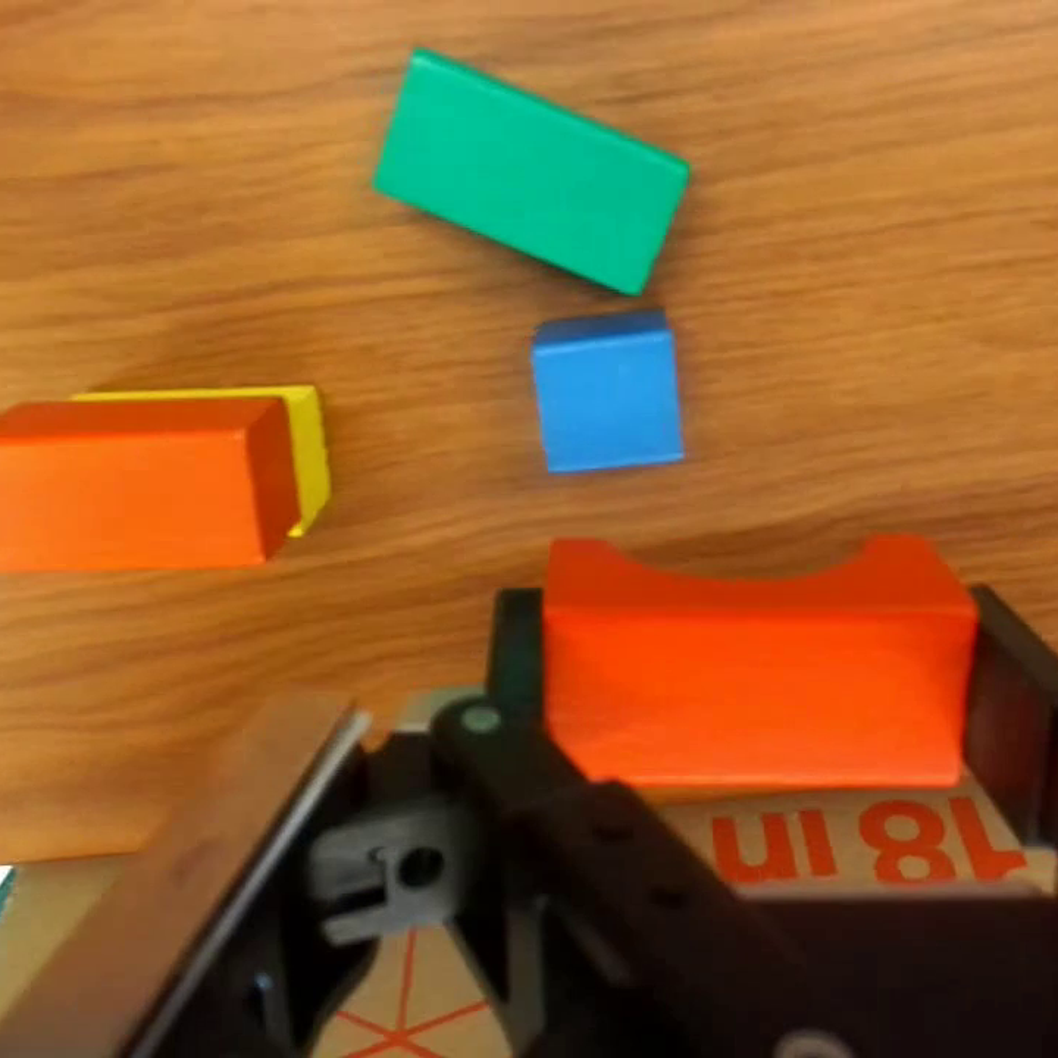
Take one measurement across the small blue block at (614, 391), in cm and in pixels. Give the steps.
Actual size: about 3.1 cm
Edge pixels: (537, 400), (677, 385)
Size in the image = sqrt((677 - 537)^2 + (400 - 385)^2) = 141 px
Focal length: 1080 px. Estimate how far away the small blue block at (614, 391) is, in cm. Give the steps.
Distance = focal length * actual size / size in the image = 1080 * 3.1 / 141 = 23.7 cm
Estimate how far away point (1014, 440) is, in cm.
26.4
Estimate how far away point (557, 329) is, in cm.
24.7
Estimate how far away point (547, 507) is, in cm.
27.5
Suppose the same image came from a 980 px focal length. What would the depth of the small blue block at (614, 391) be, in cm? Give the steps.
Distance = focal length * actual size / size in the image = 980 * 3.1 / 141 = 21.5 cm
